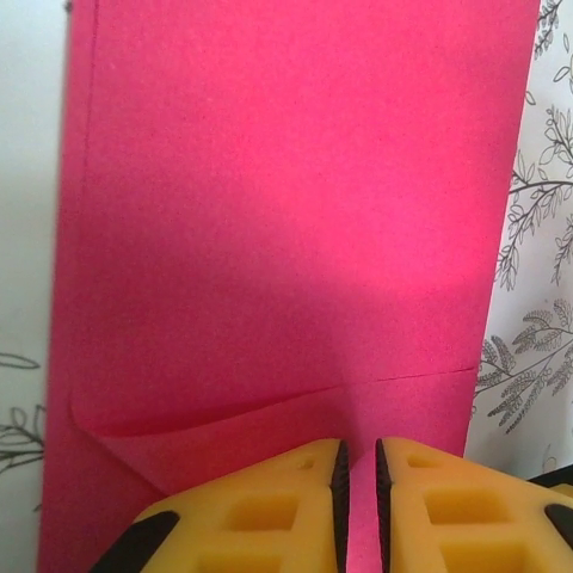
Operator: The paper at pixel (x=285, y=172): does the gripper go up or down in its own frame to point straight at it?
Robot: Up.
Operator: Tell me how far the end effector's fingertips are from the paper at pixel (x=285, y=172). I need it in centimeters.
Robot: 5.7 centimeters.
